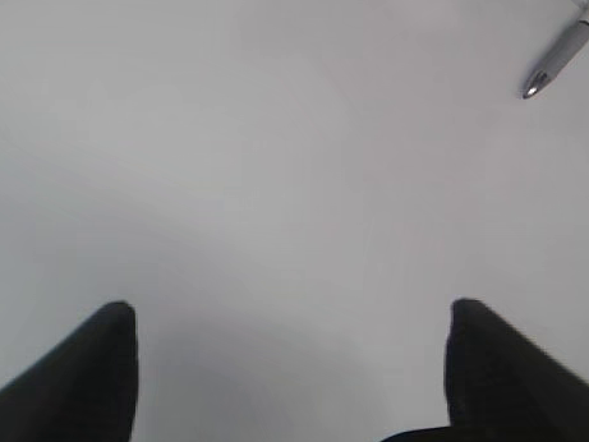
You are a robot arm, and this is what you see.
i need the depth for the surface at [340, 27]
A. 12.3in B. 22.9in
A
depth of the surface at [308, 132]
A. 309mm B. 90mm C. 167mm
A
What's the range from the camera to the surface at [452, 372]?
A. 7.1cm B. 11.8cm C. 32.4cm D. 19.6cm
B
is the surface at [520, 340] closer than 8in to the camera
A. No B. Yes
B
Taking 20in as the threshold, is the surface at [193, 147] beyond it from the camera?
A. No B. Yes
A
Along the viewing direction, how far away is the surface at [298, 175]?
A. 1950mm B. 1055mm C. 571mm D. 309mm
D
